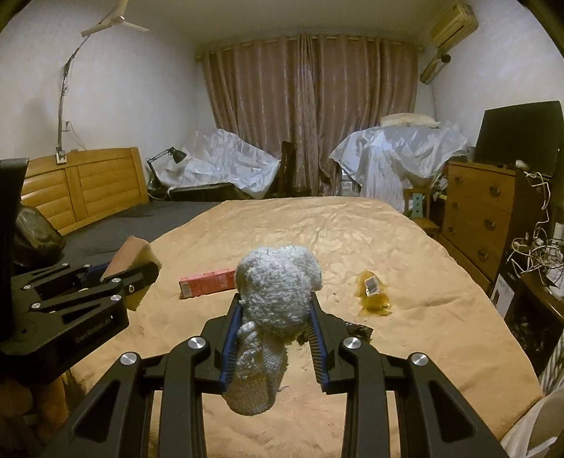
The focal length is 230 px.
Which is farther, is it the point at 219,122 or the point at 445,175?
the point at 219,122

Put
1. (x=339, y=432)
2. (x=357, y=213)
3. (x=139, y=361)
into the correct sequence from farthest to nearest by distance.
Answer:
(x=357, y=213)
(x=339, y=432)
(x=139, y=361)

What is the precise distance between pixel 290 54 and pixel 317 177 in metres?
1.536

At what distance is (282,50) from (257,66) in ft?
1.163

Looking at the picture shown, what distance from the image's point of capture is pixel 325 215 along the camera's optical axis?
1.036m

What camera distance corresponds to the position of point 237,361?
0.085 meters

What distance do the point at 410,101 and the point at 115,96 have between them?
9.708 ft

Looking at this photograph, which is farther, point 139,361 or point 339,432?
point 339,432

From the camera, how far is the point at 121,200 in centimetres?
144.3

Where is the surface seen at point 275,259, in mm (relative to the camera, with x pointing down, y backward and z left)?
(14, -108, 3)

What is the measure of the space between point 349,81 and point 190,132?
6.305 feet

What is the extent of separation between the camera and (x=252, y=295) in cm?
9.9

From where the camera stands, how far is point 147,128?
172.3 centimetres

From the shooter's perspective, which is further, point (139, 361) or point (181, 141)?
point (181, 141)

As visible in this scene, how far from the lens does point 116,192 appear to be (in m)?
1.396

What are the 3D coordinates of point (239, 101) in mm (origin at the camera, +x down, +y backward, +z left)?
(-1510, -2388, 494)

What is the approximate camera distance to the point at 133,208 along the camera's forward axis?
1484mm

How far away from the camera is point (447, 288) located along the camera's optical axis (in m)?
0.394

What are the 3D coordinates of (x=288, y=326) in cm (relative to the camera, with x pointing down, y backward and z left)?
(4.1, -9.1, -0.3)

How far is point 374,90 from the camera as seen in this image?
210.5cm

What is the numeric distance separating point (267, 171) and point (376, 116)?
4.568 feet

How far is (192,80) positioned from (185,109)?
49.2cm

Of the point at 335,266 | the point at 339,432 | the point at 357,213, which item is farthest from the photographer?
the point at 357,213
